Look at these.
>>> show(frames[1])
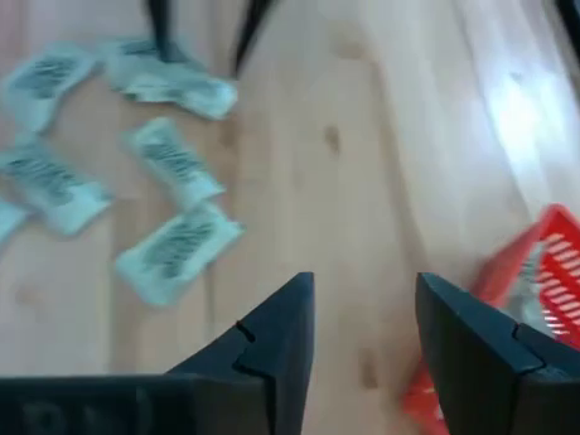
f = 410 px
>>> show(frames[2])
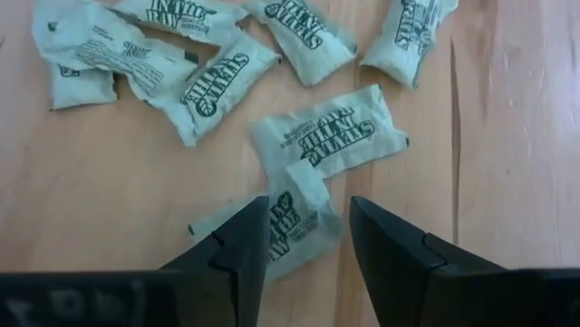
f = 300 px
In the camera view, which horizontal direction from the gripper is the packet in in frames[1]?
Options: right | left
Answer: left
